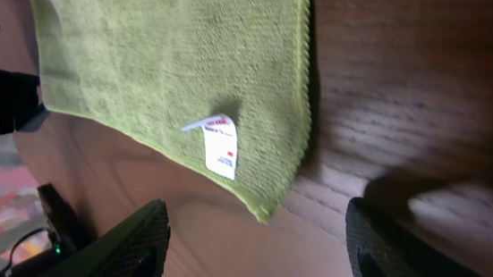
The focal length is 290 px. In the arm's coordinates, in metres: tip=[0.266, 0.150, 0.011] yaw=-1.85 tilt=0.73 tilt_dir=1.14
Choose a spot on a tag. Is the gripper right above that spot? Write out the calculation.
Tag: pixel (218, 128)
Where the gripper would land: (296, 189)
Gap right in the image ≈ -0.043 m
Gap up in the image ≈ 0.015 m
Image right, in the arm's axes = (cos(yaw), sin(yaw)) = (cos(-1.85), sin(-1.85)) = (-0.276, -0.961)
Image up, in the arm's axes = (-sin(yaw), cos(yaw)) = (0.961, -0.276)
Move = gap right * image right + gap up * image up = -0.043 * (-0.276, -0.961) + 0.015 * (0.961, -0.276) = (0.026, 0.037) m
Goal = tip + move = (0.266, 0.150) + (0.026, 0.037) = (0.292, 0.187) m
Length of the move = sqrt(0.026^2 + 0.037^2) = 0.045 m
Lined up (within 0.02 m)? 0.045 >= 0.02, so no
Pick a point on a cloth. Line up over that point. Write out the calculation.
Cloth: pixel (171, 31)
Where the gripper would land: (296, 189)
Gap right in the image ≈ -0.077 m
Gap up in the image ≈ 0.057 m
Image right, in the arm's axes = (cos(yaw), sin(yaw)) = (cos(-1.85), sin(-1.85)) = (-0.276, -0.961)
Image up, in the arm's axes = (-sin(yaw), cos(yaw)) = (0.961, -0.276)
Move = gap right * image right + gap up * image up = -0.077 * (-0.276, -0.961) + 0.057 * (0.961, -0.276) = (0.076, 0.058) m
Goal = tip + move = (0.266, 0.150) + (0.076, 0.058) = (0.342, 0.208) m
Length of the move = sqrt(0.076^2 + 0.058^2) = 0.096 m
Lined up already (within 0.02 m)? 0.096 >= 0.02, so no
